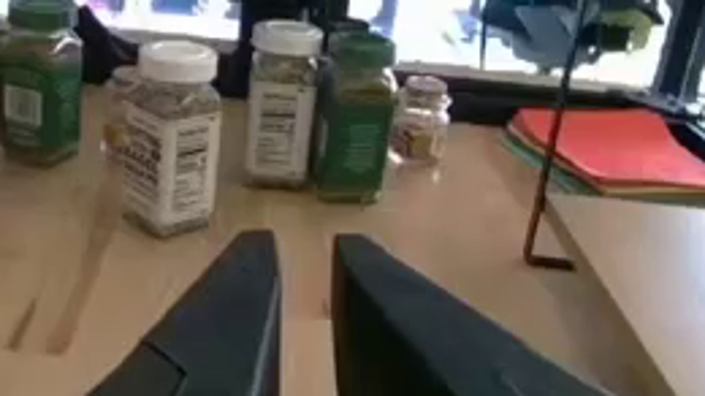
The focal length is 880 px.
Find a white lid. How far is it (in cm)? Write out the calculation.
Position in the image: (174, 61)
Endpoints: (139, 62), (215, 62)
Apparent size = 215 - 139 = 76 px
Actual size: about 4.2 cm
Depth = focal length * actual size / apparent size = 880 * 4.2 / 76 = 48.6 cm
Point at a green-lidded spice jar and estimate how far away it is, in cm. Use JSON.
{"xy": [42, 47], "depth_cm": 56.6}
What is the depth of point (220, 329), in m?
0.077
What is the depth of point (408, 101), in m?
0.657
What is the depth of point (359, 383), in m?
0.089
